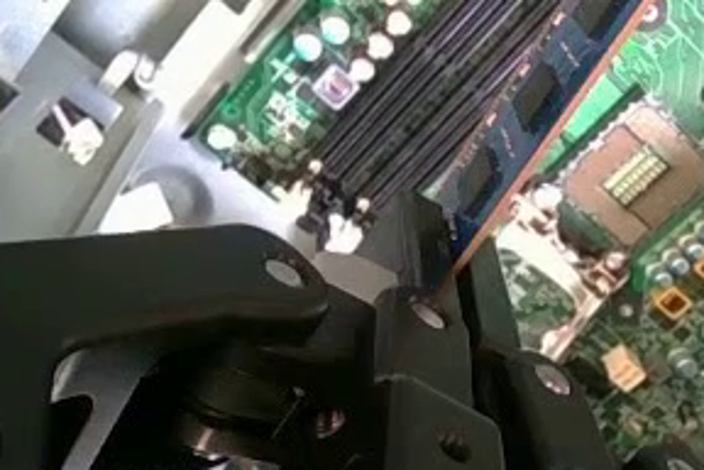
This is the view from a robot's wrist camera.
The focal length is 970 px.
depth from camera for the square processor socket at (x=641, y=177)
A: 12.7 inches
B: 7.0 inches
A

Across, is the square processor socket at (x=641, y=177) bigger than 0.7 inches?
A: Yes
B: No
A

